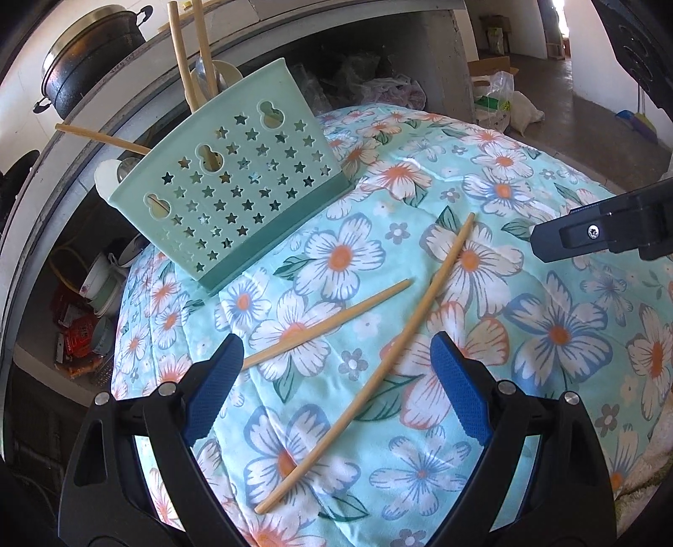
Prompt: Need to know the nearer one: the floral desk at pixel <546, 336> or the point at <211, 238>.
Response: floral desk at pixel <546, 336>

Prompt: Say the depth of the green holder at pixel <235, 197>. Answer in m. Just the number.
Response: 0.199

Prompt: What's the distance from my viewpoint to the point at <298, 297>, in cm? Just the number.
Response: 17.9

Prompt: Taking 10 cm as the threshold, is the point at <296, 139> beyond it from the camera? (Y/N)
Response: Y

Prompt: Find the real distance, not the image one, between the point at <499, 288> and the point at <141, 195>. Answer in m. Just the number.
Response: 0.260

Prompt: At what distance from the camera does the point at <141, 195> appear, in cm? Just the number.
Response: 15.6

